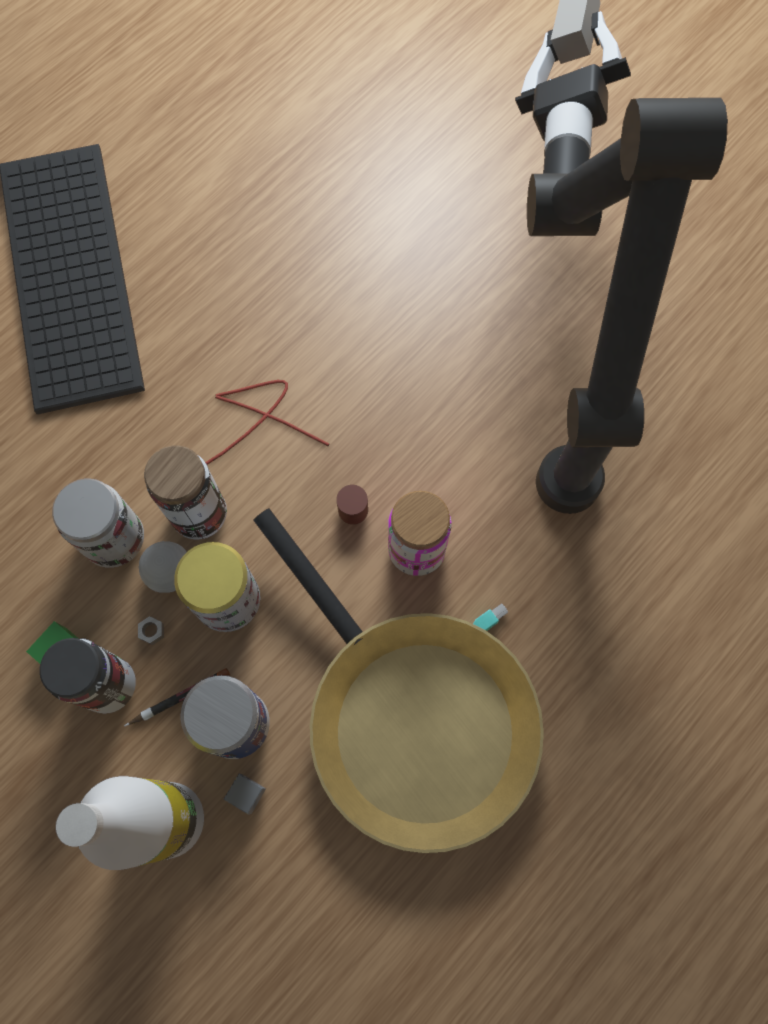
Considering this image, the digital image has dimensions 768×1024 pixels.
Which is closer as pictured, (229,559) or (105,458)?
(229,559)

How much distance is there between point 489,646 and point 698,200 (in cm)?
65.2

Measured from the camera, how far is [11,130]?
1237 mm

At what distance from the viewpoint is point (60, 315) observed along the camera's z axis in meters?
1.134

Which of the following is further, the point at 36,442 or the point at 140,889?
the point at 36,442

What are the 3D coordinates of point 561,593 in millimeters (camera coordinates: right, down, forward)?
(199, 91, 1046)

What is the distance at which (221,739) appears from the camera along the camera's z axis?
2.924 feet

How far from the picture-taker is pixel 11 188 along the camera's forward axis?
1191 millimetres

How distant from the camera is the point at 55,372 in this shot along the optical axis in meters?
1.111

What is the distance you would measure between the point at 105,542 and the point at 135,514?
0.267ft

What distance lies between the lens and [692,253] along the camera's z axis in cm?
117.8

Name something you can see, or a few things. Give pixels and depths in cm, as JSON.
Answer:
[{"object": "pan", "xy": [418, 722], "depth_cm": 100.0}, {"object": "bottle", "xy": [132, 822], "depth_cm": 76.0}]

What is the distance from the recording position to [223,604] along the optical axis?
0.931 m

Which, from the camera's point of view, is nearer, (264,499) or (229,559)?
(229,559)

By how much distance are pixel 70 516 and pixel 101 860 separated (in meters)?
0.350

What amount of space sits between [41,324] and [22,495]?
0.700 feet

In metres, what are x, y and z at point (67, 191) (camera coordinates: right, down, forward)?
(-0.403, -0.408, 1.188)

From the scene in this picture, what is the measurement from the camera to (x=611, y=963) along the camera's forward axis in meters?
0.932
